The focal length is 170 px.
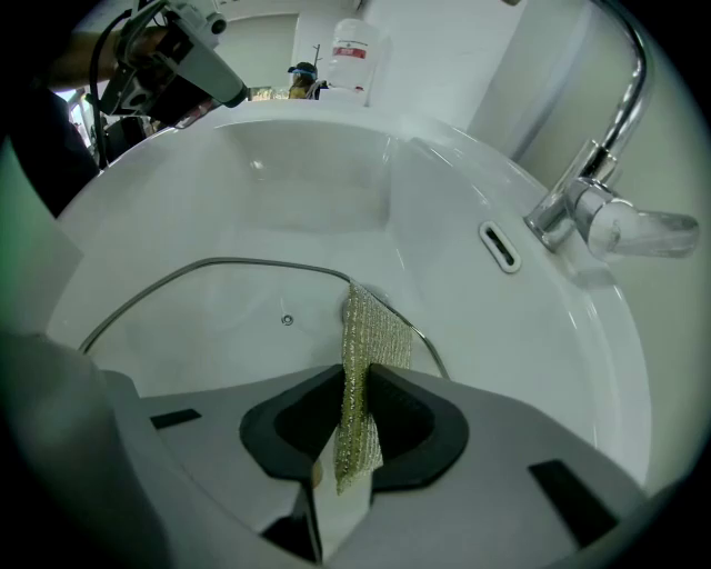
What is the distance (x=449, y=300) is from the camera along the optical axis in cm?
17.0

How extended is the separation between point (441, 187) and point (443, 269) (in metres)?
0.106

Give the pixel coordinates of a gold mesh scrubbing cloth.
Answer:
(371, 345)

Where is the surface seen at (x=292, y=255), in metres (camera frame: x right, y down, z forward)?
(-0.087, -0.038, 0.217)

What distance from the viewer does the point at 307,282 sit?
20.3 centimetres

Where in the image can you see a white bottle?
(357, 52)

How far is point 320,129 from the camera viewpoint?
23.3 cm

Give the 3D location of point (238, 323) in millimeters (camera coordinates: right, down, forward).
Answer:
(-129, 44, 158)

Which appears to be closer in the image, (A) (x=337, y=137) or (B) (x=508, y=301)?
(B) (x=508, y=301)

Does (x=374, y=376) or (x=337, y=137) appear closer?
(x=374, y=376)

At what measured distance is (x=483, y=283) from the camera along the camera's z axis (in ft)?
0.449

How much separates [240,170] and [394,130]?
0.974 ft

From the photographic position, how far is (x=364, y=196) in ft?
0.998

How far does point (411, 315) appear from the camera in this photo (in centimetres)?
20.0

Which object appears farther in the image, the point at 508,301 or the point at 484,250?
the point at 484,250

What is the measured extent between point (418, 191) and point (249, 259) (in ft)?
0.829

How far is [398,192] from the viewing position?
0.255 metres

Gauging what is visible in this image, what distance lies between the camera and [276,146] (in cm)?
22.9

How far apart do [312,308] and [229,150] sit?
0.301m
